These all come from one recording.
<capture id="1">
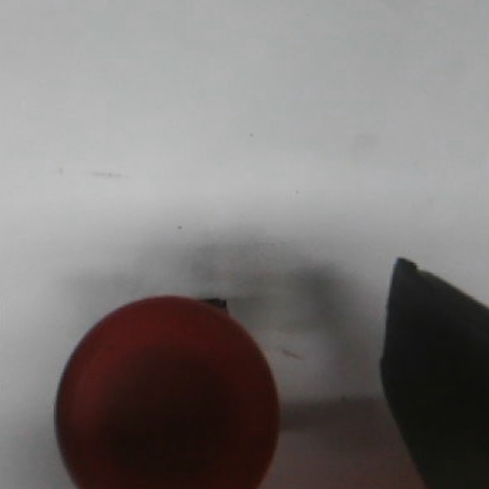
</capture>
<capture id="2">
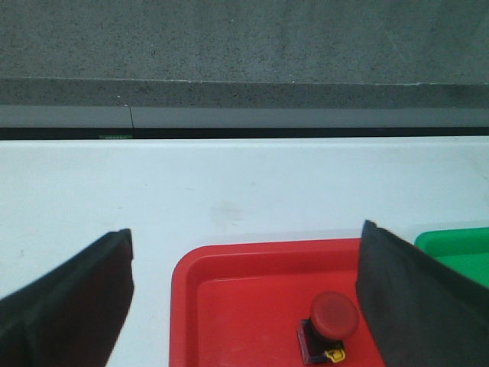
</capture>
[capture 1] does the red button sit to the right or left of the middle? Left.
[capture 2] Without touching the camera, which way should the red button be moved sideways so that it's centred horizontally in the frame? Left.
